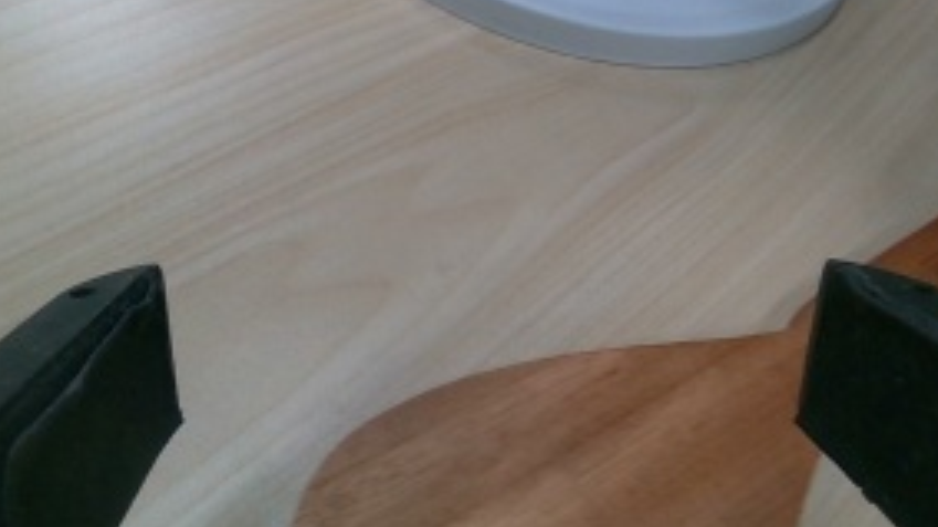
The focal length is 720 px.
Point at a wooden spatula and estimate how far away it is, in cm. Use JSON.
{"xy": [555, 505], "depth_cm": 13.1}
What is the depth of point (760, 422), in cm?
15.5
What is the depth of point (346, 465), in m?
0.142
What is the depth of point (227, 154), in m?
0.182
